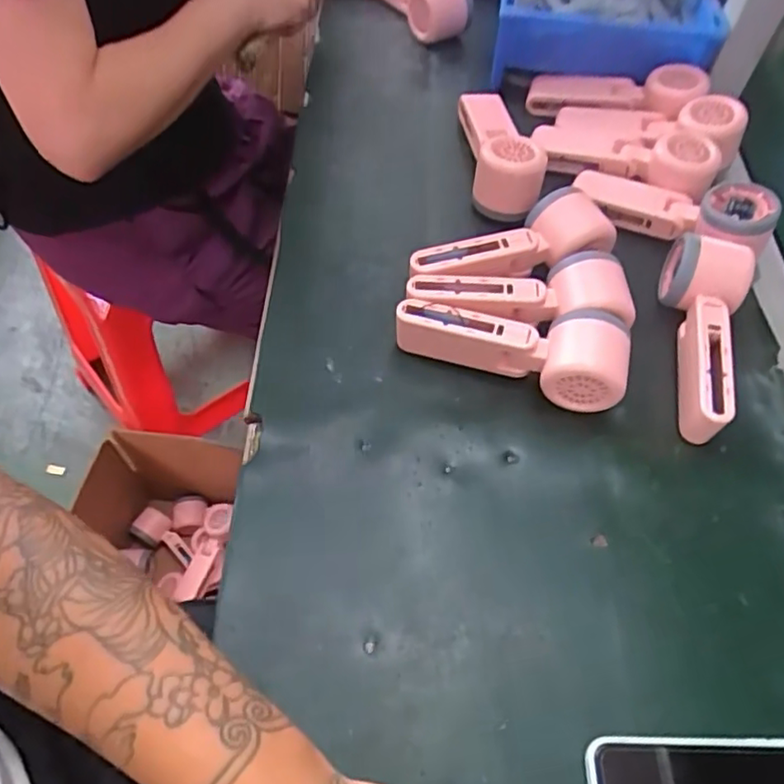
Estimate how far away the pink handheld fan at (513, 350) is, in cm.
46.5
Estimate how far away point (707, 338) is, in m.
0.448
